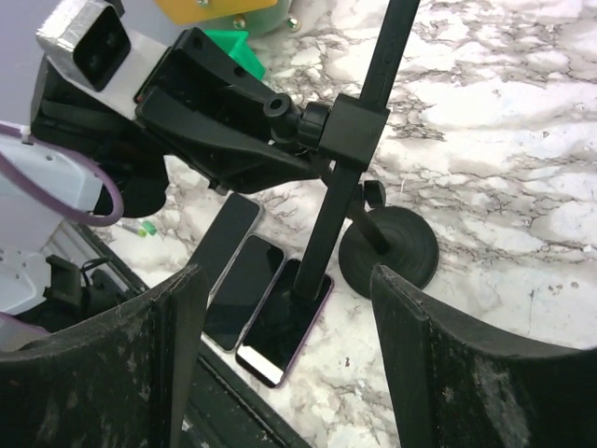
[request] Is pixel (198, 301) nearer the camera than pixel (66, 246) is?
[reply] Yes
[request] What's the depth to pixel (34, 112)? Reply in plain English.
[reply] About 27.8cm.
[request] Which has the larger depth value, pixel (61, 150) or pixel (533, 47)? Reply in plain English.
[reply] Pixel (533, 47), it's more distant.
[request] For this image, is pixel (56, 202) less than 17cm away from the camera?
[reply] No
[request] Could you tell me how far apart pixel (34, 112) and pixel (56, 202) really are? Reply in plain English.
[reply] roughly 8.1cm
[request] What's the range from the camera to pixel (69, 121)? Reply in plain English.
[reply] Estimated at 27.9cm.
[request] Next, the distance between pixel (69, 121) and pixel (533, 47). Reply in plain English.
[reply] Close to 50.6cm.
